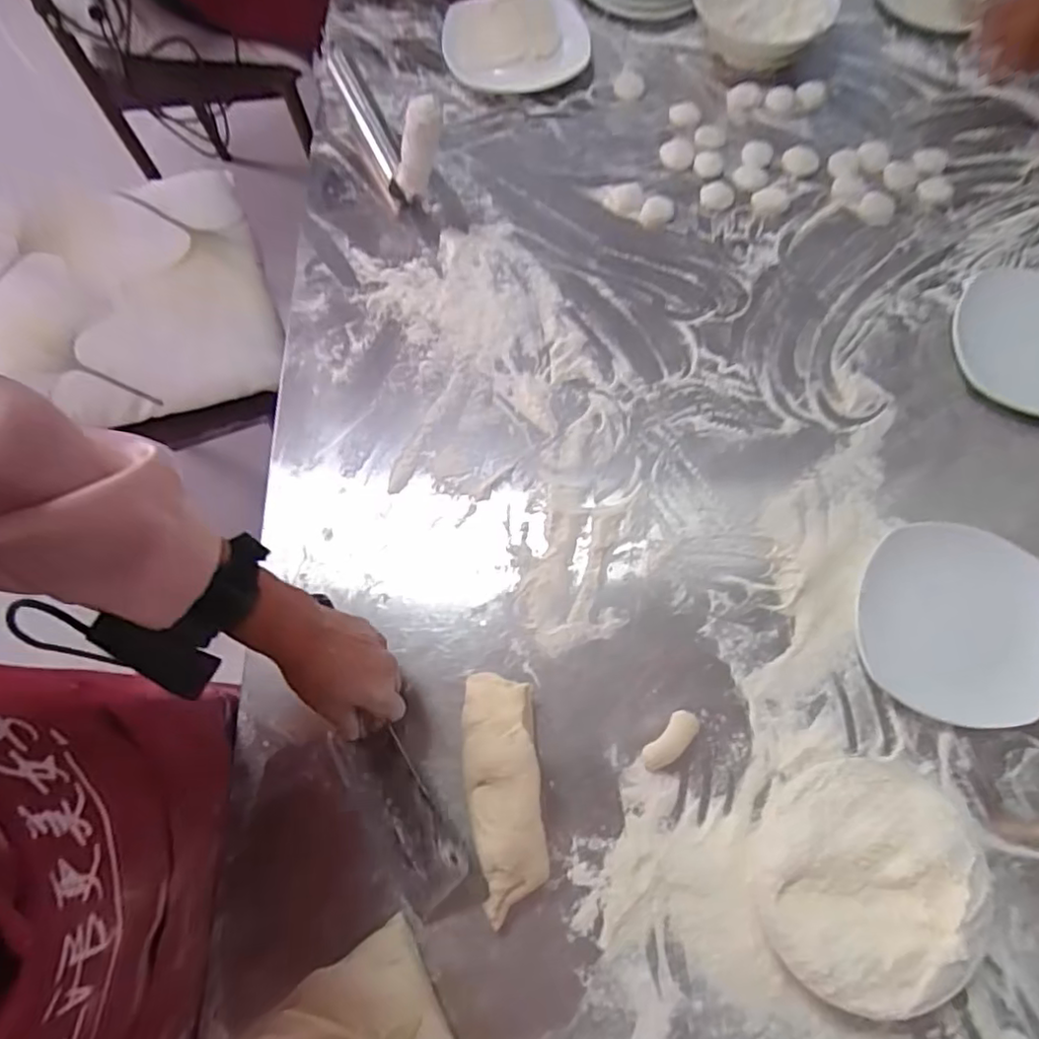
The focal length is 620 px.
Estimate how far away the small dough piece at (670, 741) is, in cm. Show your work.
Edge pixels: (695, 713), (646, 770)
Actual size: about 6.5 cm
Size in the image = sqrt((695 - 646)^2 + (770 - 713)^2) = 75 px
Depth = focal length * actual size / size in the image = 620 * 6.5 / 75 = 53.7 cm
